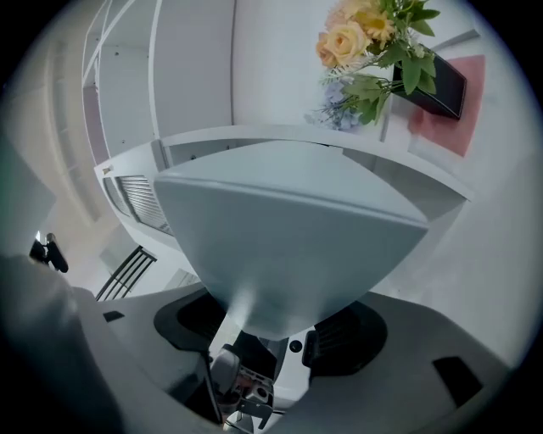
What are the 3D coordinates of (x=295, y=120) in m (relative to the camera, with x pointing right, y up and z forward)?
(0.064, 0.260, 0.292)

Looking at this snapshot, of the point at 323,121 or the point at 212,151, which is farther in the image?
the point at 212,151

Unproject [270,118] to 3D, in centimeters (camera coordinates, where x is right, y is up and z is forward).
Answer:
(-0.4, 27.8, 30.4)

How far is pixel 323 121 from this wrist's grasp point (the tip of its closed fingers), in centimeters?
29.6

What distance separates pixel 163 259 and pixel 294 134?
2.39m

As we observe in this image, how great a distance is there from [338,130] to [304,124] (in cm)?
10.3

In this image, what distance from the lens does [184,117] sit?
0.18 m

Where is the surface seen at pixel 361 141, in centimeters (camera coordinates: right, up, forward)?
(9.2, 7.7, 10.3)

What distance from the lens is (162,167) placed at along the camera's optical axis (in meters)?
0.17

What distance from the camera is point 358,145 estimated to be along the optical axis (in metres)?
0.11

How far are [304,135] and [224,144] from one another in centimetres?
27.0

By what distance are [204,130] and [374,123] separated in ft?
1.23

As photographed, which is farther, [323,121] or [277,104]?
[277,104]

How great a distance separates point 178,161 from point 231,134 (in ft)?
0.44

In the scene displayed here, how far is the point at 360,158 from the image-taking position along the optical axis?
0.29 meters

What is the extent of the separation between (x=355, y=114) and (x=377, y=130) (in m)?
0.10

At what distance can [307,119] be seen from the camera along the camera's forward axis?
232mm

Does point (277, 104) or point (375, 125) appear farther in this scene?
point (277, 104)

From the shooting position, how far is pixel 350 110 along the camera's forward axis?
190 millimetres

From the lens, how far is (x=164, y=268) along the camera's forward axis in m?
1.49

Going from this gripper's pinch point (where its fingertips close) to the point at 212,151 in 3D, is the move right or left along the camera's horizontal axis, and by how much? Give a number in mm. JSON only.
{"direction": "left", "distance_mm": 133}

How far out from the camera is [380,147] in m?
0.10

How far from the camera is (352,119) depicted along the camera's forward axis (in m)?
0.20

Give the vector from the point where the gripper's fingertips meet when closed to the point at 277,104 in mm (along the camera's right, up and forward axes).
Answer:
(23, 356, 170)
